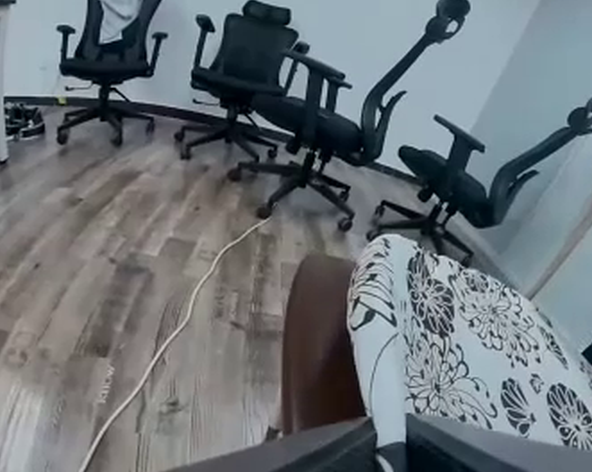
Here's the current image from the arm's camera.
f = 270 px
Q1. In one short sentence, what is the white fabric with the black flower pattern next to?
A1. The flowered fabric is next to a smooth brown surface.

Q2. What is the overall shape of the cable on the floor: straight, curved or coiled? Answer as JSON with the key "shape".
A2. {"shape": "curved"}

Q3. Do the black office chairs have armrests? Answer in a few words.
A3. Yes, they have armrests.

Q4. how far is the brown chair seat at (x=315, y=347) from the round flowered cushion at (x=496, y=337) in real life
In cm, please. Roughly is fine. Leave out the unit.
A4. 19

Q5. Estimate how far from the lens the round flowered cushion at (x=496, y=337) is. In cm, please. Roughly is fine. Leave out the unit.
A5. 21

